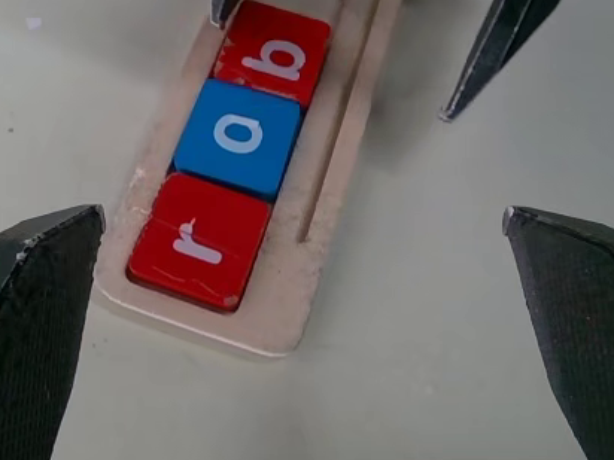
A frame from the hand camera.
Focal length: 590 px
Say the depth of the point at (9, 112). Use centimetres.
17.2
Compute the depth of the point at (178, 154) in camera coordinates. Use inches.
6.3
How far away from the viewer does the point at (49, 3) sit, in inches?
7.3
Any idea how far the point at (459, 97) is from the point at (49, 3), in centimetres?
13.7
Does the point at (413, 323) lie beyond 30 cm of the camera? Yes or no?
no
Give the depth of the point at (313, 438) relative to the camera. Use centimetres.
15.1
